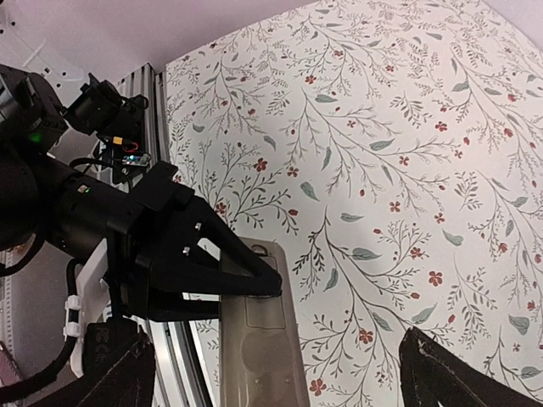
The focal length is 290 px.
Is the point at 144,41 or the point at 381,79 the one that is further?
the point at 144,41

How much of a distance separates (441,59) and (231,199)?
394mm

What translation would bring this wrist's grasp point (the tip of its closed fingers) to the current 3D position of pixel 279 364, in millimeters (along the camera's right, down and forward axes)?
(2, 35, 46)

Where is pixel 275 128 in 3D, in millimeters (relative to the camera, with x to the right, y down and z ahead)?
(4, -103, 398)

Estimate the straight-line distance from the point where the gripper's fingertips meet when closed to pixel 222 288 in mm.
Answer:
67

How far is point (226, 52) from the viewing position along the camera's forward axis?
50.7cm

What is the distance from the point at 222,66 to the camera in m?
0.492

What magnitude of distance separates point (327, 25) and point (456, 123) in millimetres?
302

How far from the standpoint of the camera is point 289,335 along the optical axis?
0.508 ft

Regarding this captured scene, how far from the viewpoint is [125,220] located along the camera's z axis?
0.128 m

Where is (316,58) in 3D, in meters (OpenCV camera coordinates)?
(0.072, -0.236, 0.436)

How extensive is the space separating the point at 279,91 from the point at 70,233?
0.362 m

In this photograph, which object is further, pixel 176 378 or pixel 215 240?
pixel 176 378

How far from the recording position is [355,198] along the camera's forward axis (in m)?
0.327

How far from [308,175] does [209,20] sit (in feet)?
1.459

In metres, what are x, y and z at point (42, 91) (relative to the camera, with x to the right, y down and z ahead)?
(-0.168, -0.080, 0.155)

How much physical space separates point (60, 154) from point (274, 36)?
1.800ft

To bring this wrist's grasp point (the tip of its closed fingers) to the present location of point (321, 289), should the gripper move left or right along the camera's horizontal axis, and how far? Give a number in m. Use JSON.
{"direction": "right", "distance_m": 0.051}

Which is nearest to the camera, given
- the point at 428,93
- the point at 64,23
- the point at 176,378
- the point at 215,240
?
the point at 215,240

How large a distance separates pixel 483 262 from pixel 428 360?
10.27 inches

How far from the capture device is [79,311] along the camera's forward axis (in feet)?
0.347

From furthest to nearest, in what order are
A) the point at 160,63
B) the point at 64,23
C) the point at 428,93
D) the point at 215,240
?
the point at 160,63
the point at 64,23
the point at 428,93
the point at 215,240

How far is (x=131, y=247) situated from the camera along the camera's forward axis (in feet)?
0.443

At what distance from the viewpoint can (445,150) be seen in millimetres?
317

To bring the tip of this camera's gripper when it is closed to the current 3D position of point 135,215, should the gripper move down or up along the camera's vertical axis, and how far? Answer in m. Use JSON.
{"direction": "up", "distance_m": 0.045}

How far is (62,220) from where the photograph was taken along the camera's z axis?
14.6cm

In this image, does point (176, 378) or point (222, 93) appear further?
point (222, 93)
